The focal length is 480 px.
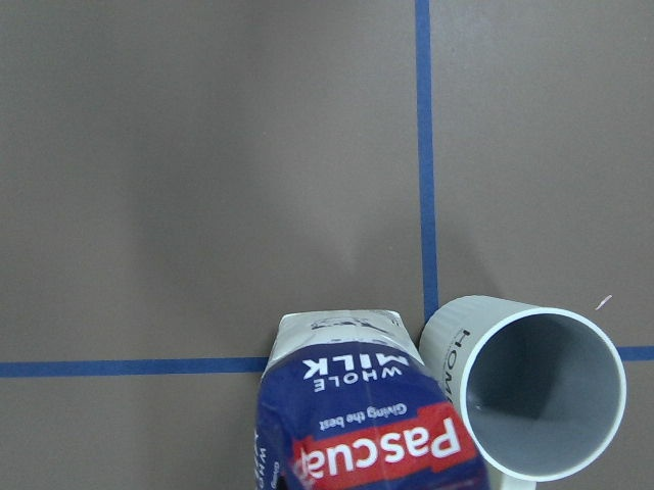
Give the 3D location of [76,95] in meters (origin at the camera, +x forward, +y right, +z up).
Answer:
(0.313, -0.166, 0.101)

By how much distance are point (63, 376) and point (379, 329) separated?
0.221 metres

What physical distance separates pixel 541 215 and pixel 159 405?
0.942ft

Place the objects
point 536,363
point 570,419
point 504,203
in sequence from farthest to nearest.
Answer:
point 504,203 → point 536,363 → point 570,419

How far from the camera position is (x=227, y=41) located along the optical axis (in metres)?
0.317

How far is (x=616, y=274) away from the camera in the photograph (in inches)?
12.93

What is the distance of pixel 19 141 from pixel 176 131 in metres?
0.102

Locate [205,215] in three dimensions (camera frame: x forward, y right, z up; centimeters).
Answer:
(31.7, -8.1, 2.1)

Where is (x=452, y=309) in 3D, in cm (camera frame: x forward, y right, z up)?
(30.2, 7.9, -3.9)

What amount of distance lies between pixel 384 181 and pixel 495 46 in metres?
0.120

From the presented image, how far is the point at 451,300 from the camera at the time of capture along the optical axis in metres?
0.324

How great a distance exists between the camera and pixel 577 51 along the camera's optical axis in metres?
0.328

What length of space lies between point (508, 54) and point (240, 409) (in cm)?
30.2

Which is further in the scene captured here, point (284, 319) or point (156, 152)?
point (156, 152)

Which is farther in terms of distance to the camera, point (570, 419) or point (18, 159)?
point (18, 159)

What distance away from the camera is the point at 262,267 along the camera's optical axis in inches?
12.53

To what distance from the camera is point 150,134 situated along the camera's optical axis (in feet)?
1.034

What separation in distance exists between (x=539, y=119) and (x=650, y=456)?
0.247 meters

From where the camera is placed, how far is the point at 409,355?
0.191 metres

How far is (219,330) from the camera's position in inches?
12.47

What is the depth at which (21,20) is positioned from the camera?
312mm

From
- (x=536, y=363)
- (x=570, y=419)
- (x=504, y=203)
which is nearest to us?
(x=570, y=419)

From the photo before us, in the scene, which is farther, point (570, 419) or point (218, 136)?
point (218, 136)
